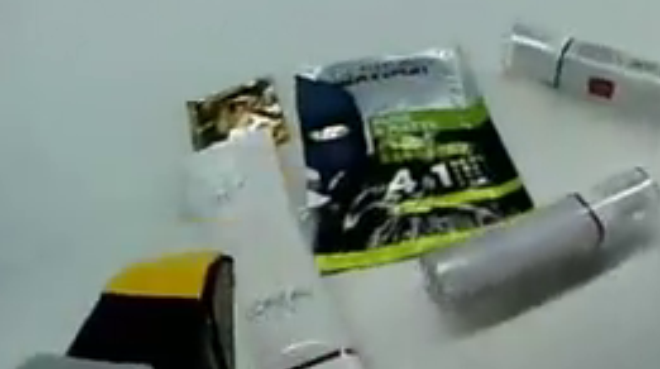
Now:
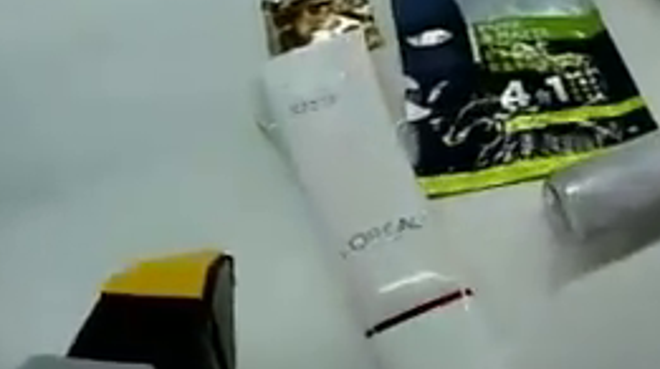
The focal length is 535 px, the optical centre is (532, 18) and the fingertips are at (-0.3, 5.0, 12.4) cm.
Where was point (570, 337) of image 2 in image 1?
out of view
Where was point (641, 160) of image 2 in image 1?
[509, 239]
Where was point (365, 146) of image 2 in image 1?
[269, 229]
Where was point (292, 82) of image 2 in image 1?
[210, 174]
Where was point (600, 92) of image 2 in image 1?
[482, 176]
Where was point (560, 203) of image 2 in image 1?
[435, 278]
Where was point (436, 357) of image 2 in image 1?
out of view
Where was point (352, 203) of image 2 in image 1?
[258, 276]
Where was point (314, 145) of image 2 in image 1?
[227, 228]
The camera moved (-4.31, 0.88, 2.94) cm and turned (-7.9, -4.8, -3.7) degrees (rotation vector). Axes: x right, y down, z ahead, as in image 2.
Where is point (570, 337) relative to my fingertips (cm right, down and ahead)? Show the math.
In image 1: out of view, so can't triangulate
Depth by eye ≈ 18.2 cm
Right of the camera ≈ 1.5 cm
Down from the camera ≈ 12.5 cm
From the fingertips = (right, down, depth) - fingertips = (1.5, 12.5, 18.2) - (-0.3, 5.0, 12.4) = (1.8, 7.5, 5.8) cm
Between the fingers? no
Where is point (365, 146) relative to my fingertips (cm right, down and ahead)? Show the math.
In image 1: (269, 229)
Lens distortion: too large to triangulate
Depth by eye ≈ 21.3 cm
Right of the camera ≈ -7.1 cm
Down from the camera ≈ 5.4 cm
From the fingertips = (right, down, depth) - fingertips = (-7.1, 5.4, 21.3) - (-0.3, 5.0, 12.4) = (-6.8, 0.4, 8.9) cm
Between the fingers? no
